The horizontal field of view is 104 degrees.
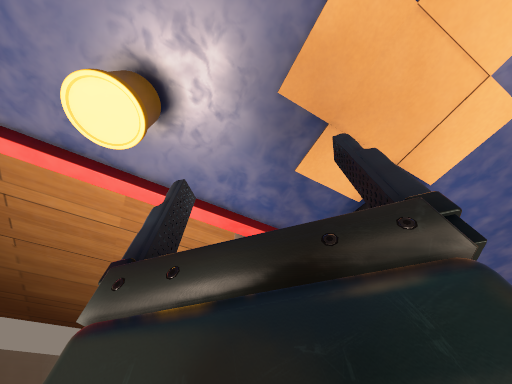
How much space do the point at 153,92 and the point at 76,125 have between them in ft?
0.311

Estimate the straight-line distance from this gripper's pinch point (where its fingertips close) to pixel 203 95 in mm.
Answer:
186

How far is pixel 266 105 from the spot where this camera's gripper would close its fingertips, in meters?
0.172

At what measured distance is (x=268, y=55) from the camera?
25.3 centimetres

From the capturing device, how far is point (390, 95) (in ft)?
0.922

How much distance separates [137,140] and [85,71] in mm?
75

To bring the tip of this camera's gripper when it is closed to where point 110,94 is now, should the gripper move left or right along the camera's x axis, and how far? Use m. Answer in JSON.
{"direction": "left", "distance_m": 0.154}

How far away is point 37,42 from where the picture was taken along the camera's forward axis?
0.239 metres

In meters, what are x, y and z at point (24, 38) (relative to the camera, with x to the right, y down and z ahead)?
(-0.271, -0.180, 0.236)

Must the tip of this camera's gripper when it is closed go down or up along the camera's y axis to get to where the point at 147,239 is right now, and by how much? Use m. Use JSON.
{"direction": "down", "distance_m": 0.042}

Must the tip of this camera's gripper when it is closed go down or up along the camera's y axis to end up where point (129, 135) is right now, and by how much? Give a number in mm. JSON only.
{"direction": "up", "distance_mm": 50}

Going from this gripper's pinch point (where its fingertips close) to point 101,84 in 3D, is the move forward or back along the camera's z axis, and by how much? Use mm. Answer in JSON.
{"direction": "forward", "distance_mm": 54}

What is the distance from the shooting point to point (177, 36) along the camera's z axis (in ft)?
0.784

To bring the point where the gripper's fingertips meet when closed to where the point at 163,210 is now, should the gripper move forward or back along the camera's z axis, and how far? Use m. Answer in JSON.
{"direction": "back", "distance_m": 0.027}

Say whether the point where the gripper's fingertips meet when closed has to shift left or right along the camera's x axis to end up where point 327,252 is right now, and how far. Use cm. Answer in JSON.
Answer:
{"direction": "right", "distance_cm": 1.8}

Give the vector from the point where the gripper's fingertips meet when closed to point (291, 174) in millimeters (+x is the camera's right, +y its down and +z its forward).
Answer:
(61, -14, 203)

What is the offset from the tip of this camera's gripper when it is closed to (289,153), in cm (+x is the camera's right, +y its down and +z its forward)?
(5.3, -4.6, 17.9)

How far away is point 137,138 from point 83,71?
0.244ft

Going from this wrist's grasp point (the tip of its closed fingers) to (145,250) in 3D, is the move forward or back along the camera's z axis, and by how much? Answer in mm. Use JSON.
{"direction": "back", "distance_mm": 52}

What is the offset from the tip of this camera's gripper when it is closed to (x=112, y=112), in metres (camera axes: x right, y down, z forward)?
(-0.160, -0.071, 0.070)
